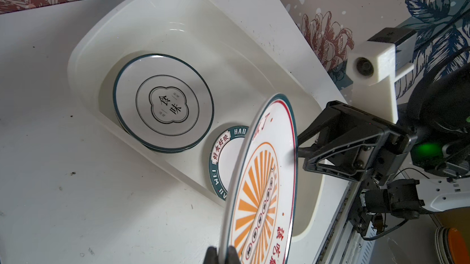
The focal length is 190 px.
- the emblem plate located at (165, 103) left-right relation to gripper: left
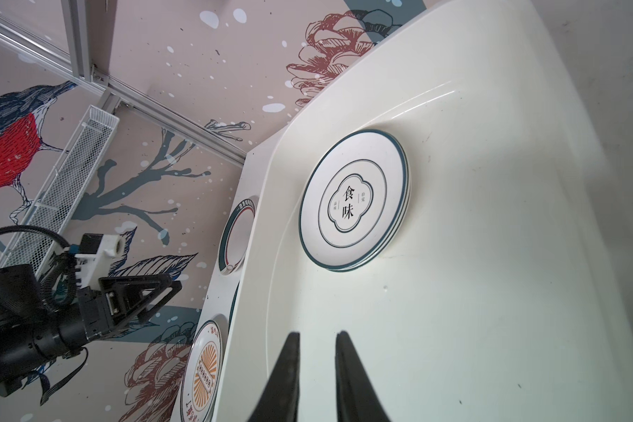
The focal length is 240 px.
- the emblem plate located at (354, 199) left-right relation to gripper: right
